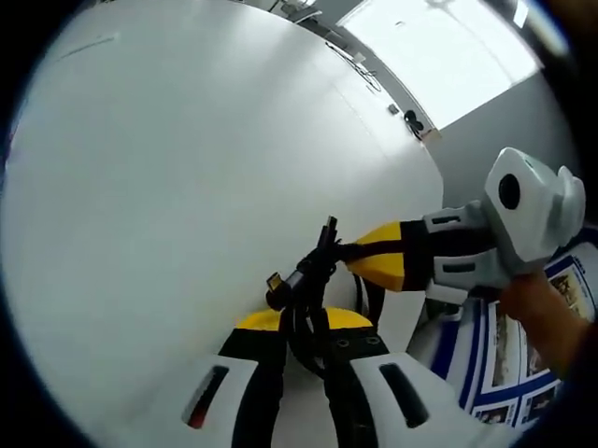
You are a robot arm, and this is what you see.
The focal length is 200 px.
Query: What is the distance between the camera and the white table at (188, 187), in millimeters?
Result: Its depth is about 113 mm.
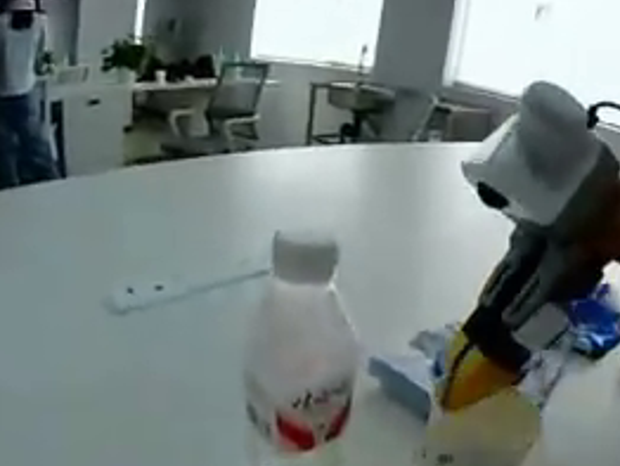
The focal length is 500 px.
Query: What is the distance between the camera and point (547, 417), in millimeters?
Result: Its depth is about 364 mm.
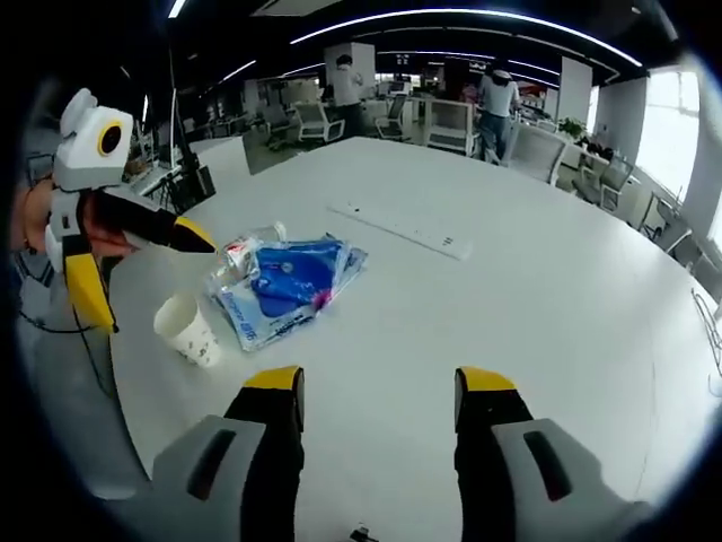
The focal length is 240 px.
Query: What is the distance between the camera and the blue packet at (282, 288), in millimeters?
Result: Its depth is about 304 mm.
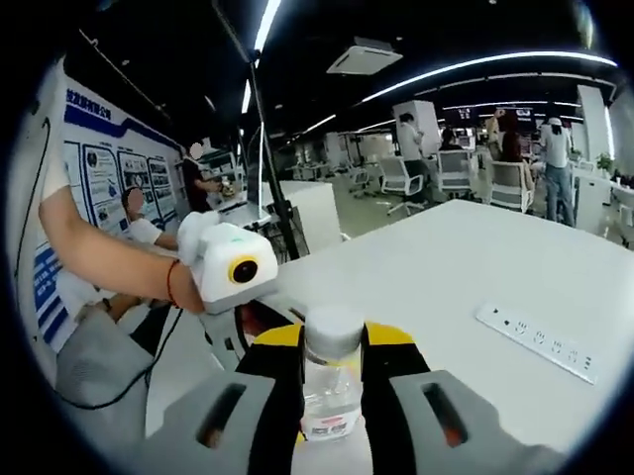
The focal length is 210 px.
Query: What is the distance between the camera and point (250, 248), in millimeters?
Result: Its depth is about 144 mm.
